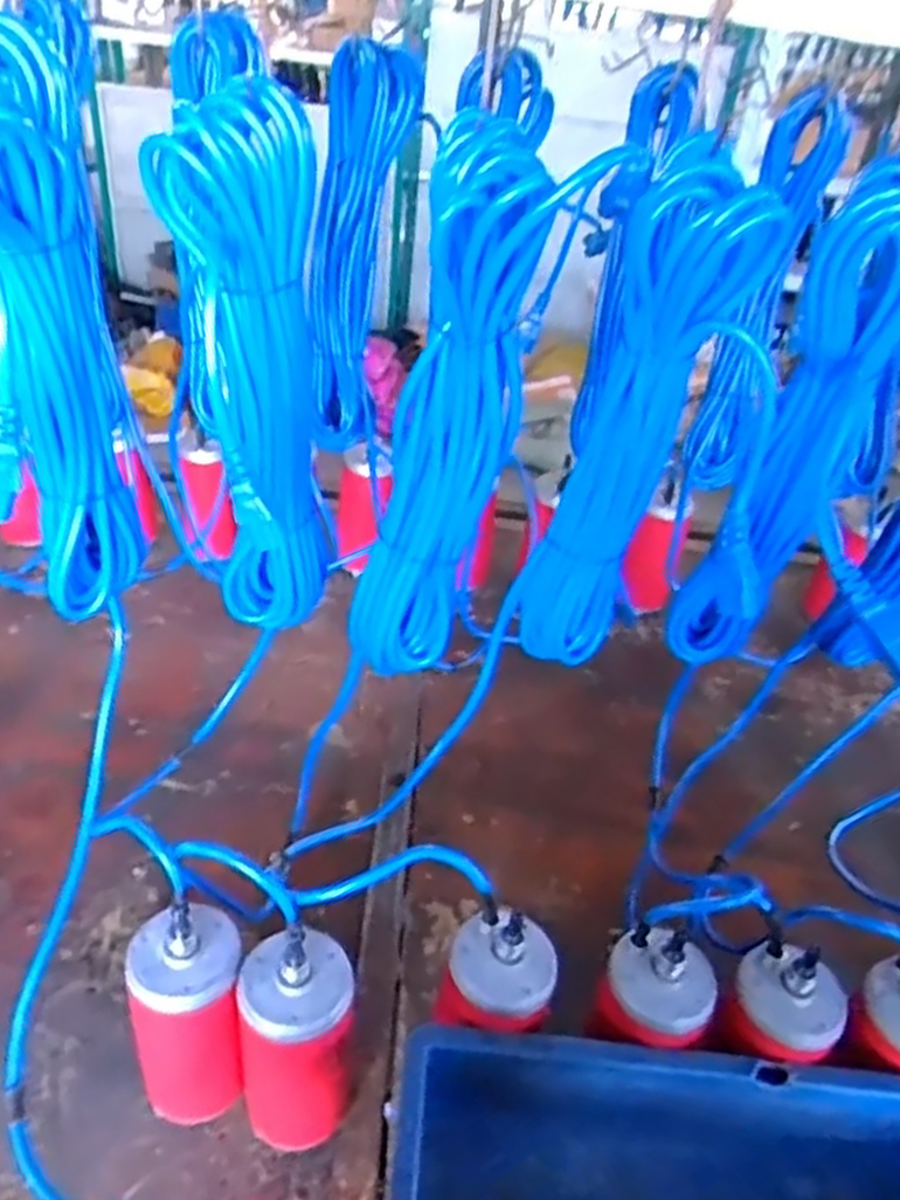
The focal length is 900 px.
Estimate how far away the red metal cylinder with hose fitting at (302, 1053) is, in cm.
63.1
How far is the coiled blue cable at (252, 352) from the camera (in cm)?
56.9
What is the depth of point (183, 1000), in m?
0.608
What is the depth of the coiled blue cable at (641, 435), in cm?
56.7
